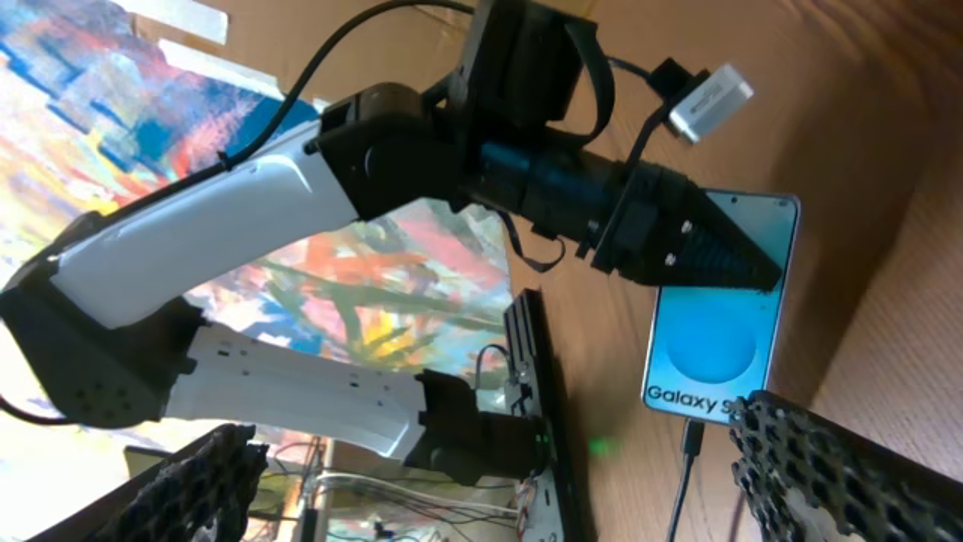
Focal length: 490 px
<question>How much does the wrist need to advance for the fingertips to be even with the phone (inches)? Return JSON.</question>
<answer>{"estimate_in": 7.2}</answer>
<question>is the phone left of the jaws
Return JSON.</question>
<answer>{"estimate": false}</answer>
